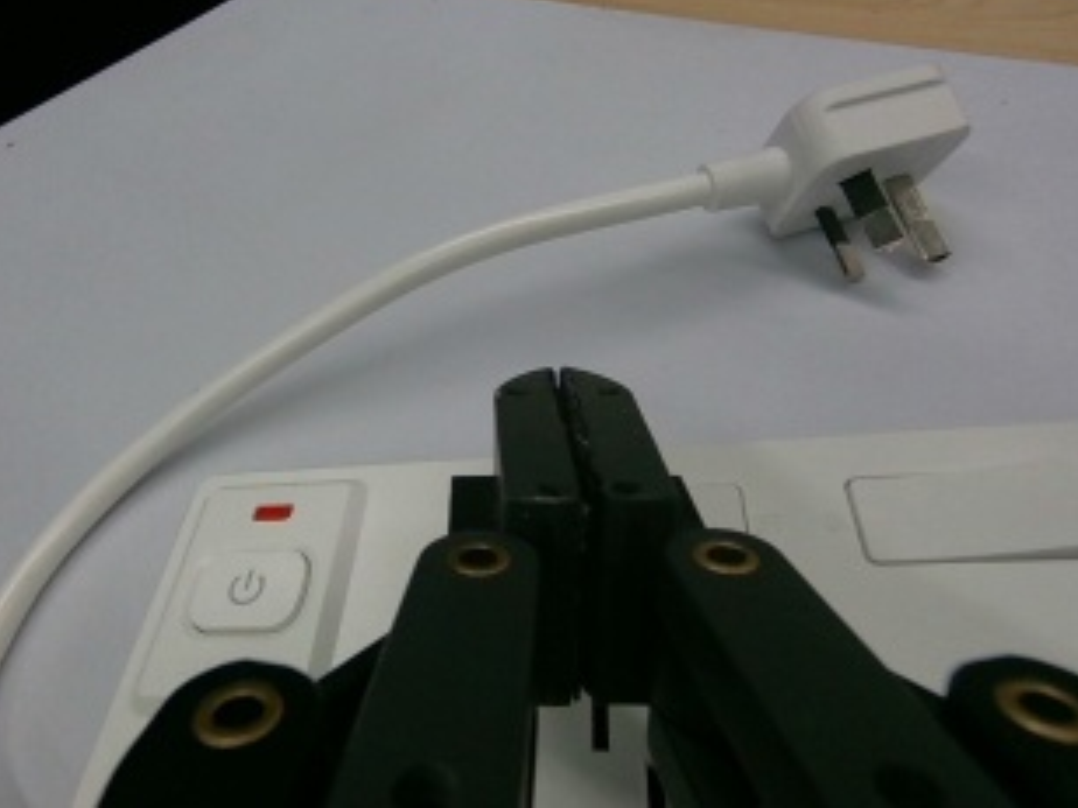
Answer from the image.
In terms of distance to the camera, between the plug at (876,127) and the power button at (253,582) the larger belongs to the plug.
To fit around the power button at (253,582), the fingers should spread 1.2 cm.
